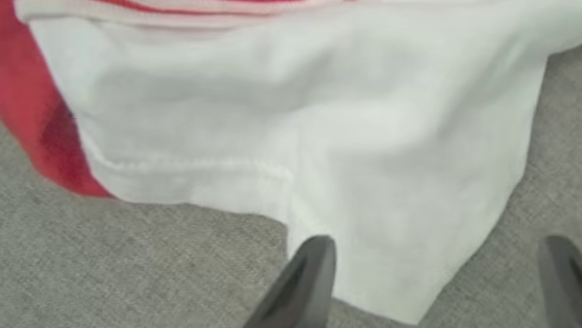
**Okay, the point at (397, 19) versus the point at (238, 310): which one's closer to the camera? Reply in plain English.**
The point at (397, 19) is the nearer one.

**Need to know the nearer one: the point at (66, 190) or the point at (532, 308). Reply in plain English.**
It's the point at (532, 308).

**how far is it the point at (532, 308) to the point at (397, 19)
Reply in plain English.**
~95 millimetres

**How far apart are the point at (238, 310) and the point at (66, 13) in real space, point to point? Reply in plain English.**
Estimated: 89 millimetres.

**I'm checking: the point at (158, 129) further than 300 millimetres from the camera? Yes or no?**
no

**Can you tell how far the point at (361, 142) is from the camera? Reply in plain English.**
It's about 123 millimetres away.

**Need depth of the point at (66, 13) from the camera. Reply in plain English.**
The camera is 125 millimetres from the point at (66, 13).

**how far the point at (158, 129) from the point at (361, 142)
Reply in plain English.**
About 47 millimetres.

